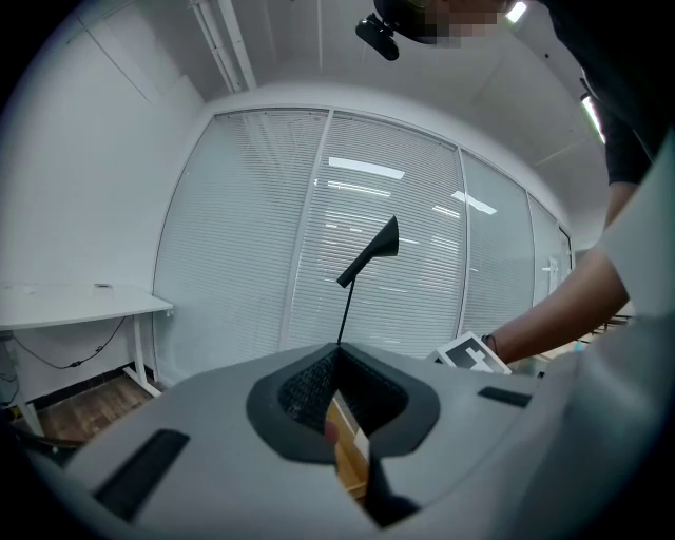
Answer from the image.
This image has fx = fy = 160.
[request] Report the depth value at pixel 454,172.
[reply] 934 mm
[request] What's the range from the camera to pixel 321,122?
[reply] 895 mm
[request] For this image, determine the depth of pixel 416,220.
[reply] 886 mm
